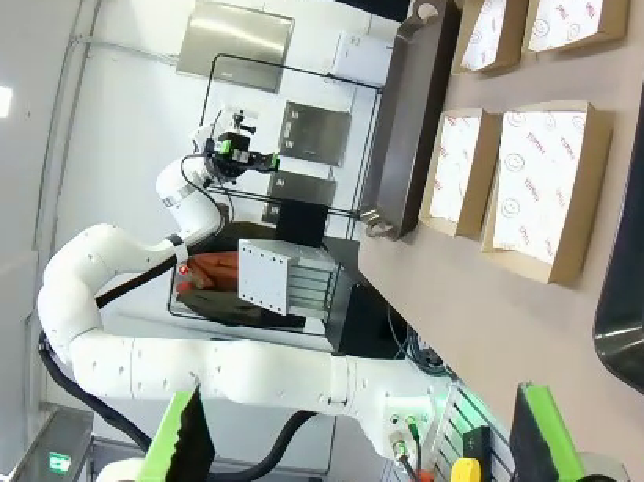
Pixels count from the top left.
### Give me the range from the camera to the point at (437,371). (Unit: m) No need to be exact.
about 1.0 m

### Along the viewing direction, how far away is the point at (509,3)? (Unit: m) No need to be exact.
about 0.6 m

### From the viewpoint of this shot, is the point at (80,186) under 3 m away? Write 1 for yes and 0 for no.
0

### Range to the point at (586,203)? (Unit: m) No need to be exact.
about 0.4 m

